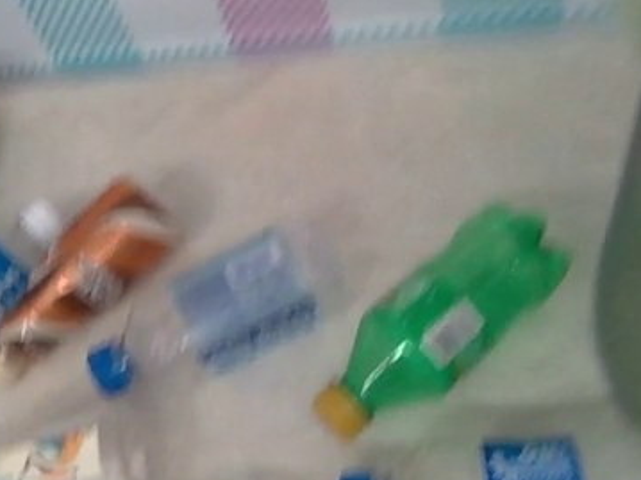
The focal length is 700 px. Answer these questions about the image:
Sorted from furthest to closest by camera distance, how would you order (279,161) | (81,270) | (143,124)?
1. (143,124)
2. (279,161)
3. (81,270)

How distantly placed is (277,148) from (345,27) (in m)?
0.133

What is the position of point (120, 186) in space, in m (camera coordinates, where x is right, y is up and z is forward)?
(-0.130, 0.035, 0.447)

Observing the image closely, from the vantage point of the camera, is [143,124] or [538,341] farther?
[143,124]

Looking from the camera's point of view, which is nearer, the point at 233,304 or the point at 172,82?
the point at 233,304

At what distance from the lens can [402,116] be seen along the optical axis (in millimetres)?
524

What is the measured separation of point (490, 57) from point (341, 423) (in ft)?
1.003

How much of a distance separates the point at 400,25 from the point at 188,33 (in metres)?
0.178

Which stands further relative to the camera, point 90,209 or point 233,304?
point 90,209

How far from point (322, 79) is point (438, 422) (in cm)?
28.3

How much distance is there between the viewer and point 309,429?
0.410 m

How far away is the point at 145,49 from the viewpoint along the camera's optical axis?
62.2 centimetres

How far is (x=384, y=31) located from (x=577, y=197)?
218mm

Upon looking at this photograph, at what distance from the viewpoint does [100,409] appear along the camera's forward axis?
1.429 feet

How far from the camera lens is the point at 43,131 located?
1.907 feet

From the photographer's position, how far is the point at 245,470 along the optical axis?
40.2 centimetres

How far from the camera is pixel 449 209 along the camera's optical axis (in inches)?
18.70

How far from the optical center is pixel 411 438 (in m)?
0.399

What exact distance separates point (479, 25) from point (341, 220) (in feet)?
0.688

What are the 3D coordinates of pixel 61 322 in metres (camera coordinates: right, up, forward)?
(-0.169, -0.054, 0.440)

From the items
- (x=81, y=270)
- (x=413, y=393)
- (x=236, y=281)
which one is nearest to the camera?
(x=413, y=393)

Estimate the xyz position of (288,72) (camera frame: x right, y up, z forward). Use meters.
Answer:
(-0.027, 0.133, 0.566)

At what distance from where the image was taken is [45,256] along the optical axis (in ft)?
1.477
